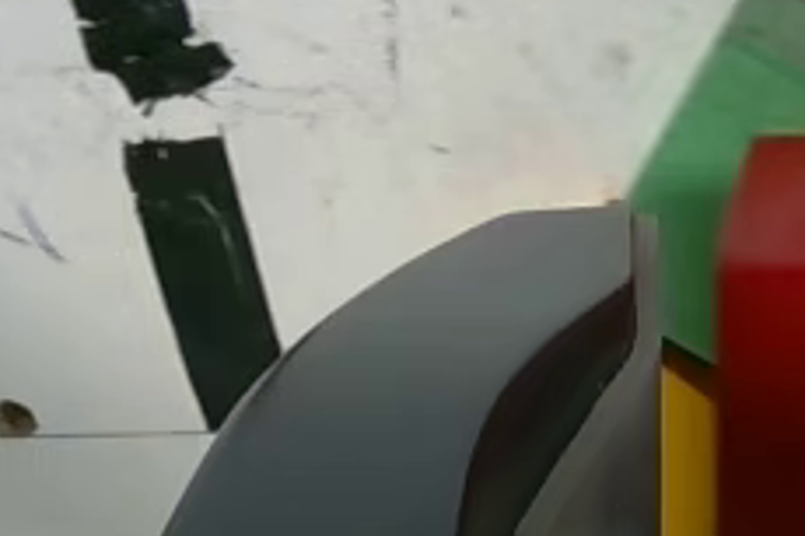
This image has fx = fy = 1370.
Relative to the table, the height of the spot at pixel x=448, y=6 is 0 mm.
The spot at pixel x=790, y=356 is 79 mm above the table.
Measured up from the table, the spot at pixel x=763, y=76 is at 39 mm.
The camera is 201 mm above the table.
